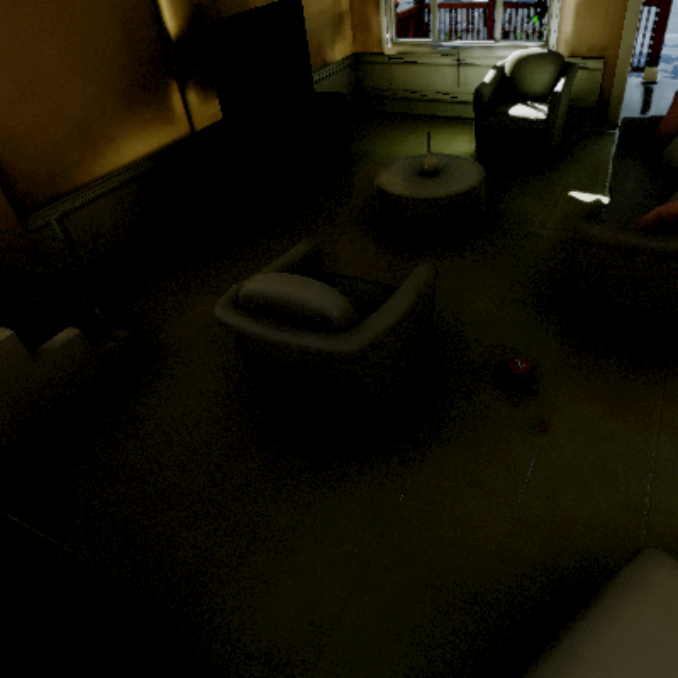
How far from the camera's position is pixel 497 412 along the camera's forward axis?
9.12ft

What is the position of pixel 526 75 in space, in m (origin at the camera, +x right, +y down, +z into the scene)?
(1.84, -2.56, 5.10)

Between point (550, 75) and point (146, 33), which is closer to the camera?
point (146, 33)

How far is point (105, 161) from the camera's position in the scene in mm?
4091

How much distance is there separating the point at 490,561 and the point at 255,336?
1357mm

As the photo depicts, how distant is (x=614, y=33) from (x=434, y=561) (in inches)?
212

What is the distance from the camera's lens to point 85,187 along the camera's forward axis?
399cm

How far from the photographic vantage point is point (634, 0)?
15.9ft

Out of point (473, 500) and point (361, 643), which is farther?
point (473, 500)

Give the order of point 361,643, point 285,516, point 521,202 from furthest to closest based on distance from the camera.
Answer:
1. point 521,202
2. point 285,516
3. point 361,643

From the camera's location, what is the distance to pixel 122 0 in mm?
3897

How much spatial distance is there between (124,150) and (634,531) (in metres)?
4.13

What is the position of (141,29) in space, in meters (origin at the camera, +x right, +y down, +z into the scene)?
(-1.43, -2.28, 4.07)

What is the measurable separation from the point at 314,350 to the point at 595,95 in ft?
16.4

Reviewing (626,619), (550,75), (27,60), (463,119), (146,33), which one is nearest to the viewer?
(626,619)

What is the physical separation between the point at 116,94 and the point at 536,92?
375 centimetres

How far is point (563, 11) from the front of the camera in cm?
520

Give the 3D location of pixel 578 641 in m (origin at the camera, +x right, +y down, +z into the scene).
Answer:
(0.71, 0.89, 1.57)

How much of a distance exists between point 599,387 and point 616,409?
0.55 feet

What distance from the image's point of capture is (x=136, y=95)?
164 inches

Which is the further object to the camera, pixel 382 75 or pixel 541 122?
pixel 382 75

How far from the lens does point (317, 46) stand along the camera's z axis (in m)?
5.93

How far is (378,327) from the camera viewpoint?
2264 mm
